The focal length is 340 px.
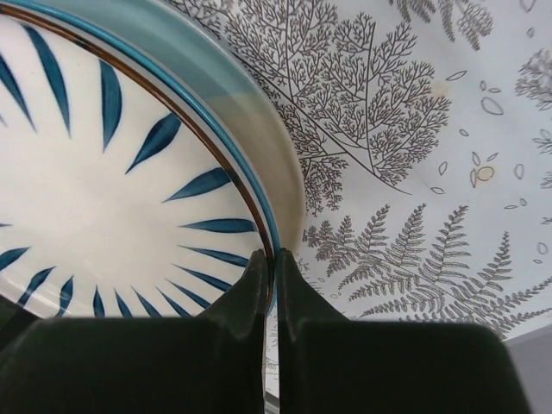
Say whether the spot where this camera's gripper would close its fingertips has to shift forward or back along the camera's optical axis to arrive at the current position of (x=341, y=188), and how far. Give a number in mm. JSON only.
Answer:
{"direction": "forward", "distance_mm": 24}

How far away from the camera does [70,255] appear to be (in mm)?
218

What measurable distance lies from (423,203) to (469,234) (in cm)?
3.2

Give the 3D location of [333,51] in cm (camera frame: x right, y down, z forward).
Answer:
(2.3, -6.5, 13.7)

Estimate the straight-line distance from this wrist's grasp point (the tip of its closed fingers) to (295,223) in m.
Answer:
0.031

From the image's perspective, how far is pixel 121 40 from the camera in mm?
125

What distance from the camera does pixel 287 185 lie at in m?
0.164

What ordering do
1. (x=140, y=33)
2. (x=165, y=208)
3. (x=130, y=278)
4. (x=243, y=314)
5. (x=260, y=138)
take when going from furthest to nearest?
(x=130, y=278), (x=165, y=208), (x=260, y=138), (x=140, y=33), (x=243, y=314)

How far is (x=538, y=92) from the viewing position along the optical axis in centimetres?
13.4

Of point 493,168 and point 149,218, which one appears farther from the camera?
point 149,218

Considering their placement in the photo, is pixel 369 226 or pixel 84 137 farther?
pixel 369 226

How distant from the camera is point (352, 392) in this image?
3.0 centimetres

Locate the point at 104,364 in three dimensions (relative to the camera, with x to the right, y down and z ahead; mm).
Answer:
(-16, 14, 31)

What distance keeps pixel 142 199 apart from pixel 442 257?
0.167 metres

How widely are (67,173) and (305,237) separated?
5.27 inches

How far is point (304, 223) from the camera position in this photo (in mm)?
190

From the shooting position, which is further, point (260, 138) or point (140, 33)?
point (260, 138)

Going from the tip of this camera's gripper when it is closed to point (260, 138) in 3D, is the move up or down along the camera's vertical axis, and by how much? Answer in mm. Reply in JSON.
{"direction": "up", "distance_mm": 51}

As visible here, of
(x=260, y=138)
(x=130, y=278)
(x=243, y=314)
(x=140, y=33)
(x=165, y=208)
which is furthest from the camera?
(x=130, y=278)

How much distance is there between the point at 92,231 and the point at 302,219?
12.8 cm

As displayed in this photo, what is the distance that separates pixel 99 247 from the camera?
210mm

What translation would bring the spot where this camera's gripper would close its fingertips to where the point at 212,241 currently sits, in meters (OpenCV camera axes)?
(-0.032, -0.003, 0.029)

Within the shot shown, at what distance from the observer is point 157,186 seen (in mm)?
171

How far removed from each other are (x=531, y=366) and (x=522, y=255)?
4.62 inches

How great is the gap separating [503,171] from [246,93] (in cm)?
12.2

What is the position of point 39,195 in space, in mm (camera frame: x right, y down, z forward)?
(-135, -9, 191)

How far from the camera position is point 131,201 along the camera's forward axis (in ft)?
0.601
